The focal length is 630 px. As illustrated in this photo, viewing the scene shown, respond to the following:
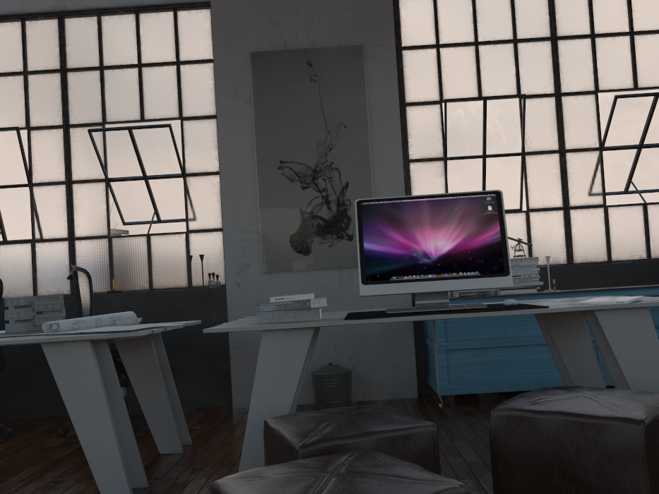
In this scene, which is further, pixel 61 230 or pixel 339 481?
pixel 61 230

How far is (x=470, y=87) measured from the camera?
498 cm

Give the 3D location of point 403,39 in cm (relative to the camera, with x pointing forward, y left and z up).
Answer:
(502, -59, 165)

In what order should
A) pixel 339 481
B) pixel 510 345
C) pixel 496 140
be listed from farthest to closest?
1. pixel 496 140
2. pixel 510 345
3. pixel 339 481

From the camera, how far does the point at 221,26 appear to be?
4745 millimetres

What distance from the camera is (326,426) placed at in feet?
6.20

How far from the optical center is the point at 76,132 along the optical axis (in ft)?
16.6

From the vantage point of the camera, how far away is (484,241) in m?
2.95

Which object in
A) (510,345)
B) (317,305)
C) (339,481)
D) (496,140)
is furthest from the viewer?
(496,140)

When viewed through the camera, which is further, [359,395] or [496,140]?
[496,140]

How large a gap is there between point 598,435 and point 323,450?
2.55 feet

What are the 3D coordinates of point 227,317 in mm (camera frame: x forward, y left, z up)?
(4759, 778, -535)

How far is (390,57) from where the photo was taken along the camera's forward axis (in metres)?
4.69

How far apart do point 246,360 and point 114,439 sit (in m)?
2.02

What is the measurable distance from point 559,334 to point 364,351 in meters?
1.59

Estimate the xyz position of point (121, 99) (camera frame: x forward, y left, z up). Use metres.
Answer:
(5.06, 1.66, 1.17)

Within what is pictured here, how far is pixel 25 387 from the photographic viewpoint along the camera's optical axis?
477 cm

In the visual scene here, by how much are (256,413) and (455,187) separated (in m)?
3.01

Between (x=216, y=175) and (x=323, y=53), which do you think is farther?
(x=216, y=175)

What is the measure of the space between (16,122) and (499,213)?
400 centimetres

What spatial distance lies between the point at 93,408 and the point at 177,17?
355 centimetres

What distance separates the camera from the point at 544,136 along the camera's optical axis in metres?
4.93

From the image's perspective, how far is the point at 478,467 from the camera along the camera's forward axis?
2.71 meters
